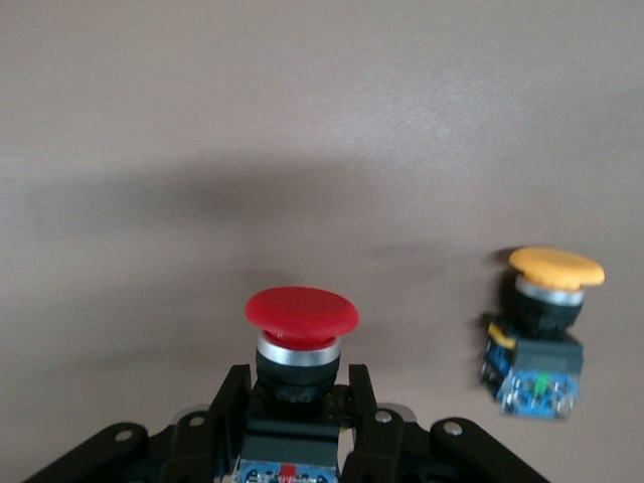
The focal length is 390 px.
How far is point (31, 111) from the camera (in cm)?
18.0
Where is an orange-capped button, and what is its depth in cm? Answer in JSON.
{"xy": [542, 333], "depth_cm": 17.9}
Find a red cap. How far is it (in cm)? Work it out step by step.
Position in the image: (301, 312)
Edge pixels: (247, 318), (358, 318)
Span in pixels = 358 − 247 = 111 px
Physical span ≈ 3.8 cm
Depth = focal length × physical span ÷ span in pixels = 390 × 3.8 ÷ 111 = 13.4 cm
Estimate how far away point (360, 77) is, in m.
0.178
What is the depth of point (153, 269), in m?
0.196
